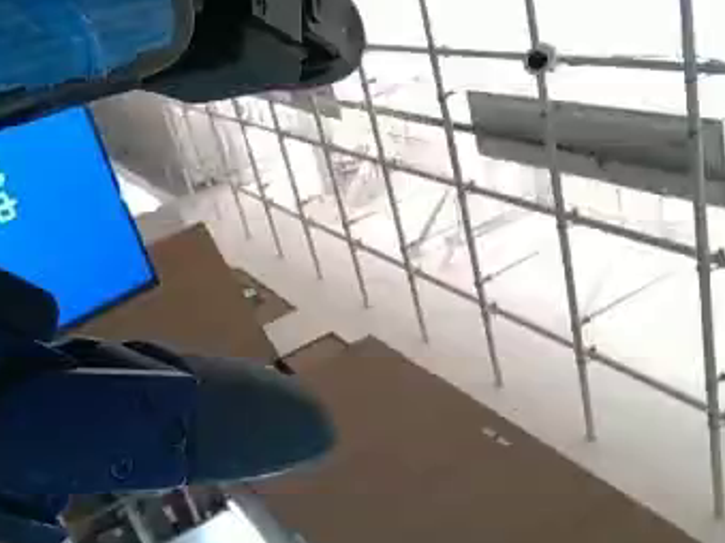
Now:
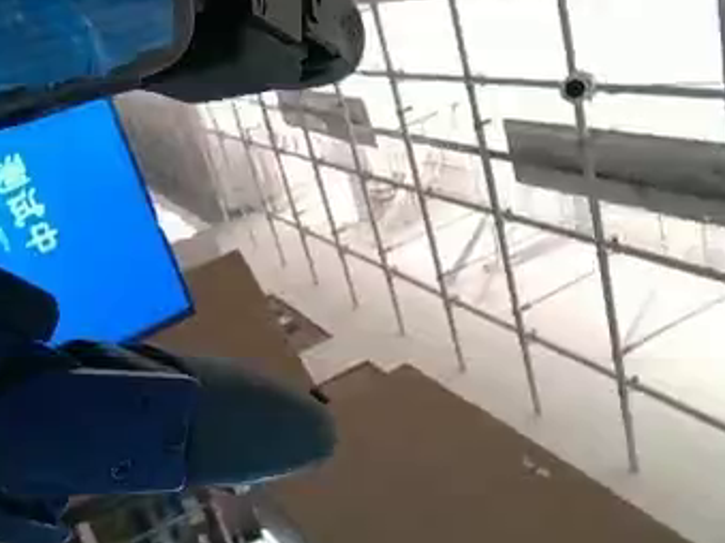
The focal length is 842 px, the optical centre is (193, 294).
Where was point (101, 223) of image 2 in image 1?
[62, 194]
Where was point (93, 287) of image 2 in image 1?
[54, 259]
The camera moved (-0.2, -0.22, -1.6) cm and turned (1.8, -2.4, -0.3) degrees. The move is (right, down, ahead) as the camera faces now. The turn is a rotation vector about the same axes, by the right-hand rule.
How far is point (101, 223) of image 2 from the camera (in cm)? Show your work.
In image 1: (62, 194)
Lens distortion: small
Corrected for the turn = (62, 194) rotated by (-1.8, 2.4, 0.3) degrees = (99, 221)
Shift in x = 99 - 101 = -2 px, too small to triangulate
Depth ≈ 129.9 cm
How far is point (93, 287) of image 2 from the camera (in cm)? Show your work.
In image 1: (54, 259)
Lens distortion: small
Corrected for the turn = (54, 259) rotated by (-1.8, 2.4, 0.3) degrees = (90, 285)
Shift in x = 90 - 93 = -3 px, too small to triangulate
Depth ≈ 131.0 cm
